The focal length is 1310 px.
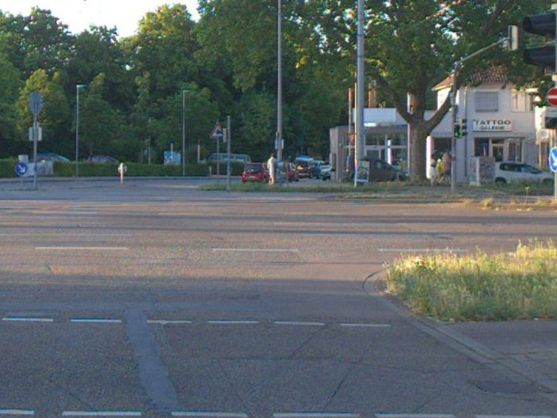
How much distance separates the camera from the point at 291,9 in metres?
61.5

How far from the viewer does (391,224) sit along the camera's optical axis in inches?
1117

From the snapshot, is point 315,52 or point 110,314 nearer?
point 110,314

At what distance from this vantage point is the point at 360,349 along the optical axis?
1145 centimetres

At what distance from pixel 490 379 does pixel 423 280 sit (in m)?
5.85

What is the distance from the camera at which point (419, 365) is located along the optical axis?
10.8 meters

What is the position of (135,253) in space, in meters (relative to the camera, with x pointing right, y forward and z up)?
(-2.33, 21.12, -0.68)

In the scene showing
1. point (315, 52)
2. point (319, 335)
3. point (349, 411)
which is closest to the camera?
point (349, 411)

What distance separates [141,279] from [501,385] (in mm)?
7658

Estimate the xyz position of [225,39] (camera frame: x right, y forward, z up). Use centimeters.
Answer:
(-277, 6784, 843)

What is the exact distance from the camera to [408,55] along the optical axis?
60.5 metres

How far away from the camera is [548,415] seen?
8780mm

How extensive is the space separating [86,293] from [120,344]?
378cm

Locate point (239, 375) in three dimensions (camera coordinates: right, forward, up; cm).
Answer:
(-30, 993, -120)

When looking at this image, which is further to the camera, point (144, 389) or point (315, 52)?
point (315, 52)

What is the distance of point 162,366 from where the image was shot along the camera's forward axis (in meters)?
10.1

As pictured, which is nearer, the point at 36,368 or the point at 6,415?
the point at 6,415

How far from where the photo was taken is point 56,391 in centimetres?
903

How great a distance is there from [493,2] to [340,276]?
56.8m

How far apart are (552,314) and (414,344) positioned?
2.66m

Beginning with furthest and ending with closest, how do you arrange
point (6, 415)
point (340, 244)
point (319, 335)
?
point (340, 244) > point (319, 335) > point (6, 415)

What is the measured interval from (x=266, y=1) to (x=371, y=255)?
147ft

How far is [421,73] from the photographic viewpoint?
70344 mm
